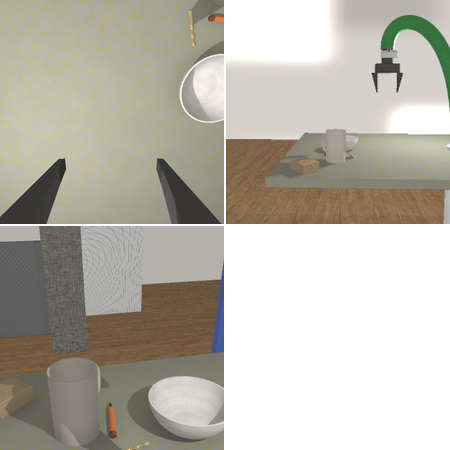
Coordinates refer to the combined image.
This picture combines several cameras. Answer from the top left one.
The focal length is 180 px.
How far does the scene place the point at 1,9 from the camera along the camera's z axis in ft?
1.168

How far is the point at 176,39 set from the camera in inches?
14.19

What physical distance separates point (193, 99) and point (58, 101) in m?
0.301

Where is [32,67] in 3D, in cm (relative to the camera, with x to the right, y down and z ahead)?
(-16.6, -9.3, 39.4)

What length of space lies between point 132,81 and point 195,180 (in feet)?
1.075

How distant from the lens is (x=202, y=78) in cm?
38.3

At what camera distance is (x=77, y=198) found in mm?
528

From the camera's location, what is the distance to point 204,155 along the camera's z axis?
0.458 m

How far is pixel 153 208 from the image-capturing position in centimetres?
53.2

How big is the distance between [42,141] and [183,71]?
1.208 feet

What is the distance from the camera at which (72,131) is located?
44.7 cm

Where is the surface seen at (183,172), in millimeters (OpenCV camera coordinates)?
(191, 164, 481)

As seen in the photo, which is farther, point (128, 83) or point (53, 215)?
point (53, 215)

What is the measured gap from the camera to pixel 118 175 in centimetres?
49.2

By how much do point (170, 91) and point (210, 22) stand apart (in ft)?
0.492
